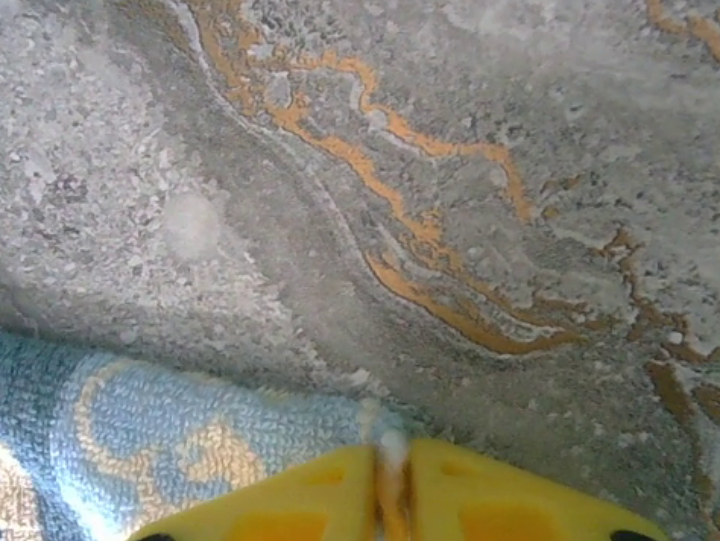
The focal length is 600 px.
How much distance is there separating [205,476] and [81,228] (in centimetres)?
5.2

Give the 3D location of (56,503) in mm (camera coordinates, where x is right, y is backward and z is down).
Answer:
(-57, -116, 44)

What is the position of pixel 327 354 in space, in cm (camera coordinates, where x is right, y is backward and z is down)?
(-0.5, -10.1, 1.4)

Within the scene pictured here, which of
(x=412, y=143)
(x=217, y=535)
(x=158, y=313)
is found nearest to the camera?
(x=217, y=535)

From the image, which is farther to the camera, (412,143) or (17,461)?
(17,461)

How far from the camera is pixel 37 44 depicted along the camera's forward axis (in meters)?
0.109

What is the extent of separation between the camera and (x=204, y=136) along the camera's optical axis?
0.330 feet

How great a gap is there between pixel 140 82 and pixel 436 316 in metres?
0.065

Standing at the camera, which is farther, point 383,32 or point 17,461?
point 17,461

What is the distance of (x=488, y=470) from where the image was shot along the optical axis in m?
0.080

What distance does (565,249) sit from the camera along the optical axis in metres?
0.083

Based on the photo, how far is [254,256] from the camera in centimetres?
10.2

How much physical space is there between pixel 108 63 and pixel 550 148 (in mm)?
77

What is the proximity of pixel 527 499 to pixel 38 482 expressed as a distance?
0.305 ft

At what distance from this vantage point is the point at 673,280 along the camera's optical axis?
0.079 meters

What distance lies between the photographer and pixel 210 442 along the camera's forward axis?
103 millimetres

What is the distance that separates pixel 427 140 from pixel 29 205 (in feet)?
0.265

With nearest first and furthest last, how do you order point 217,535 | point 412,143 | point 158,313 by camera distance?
point 217,535, point 412,143, point 158,313

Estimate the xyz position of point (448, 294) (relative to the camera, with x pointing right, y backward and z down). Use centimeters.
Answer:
(1.4, -9.1, 0.4)

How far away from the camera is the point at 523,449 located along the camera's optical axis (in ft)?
0.300

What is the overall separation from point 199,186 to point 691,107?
7.7 centimetres

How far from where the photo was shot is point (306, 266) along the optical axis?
99 millimetres
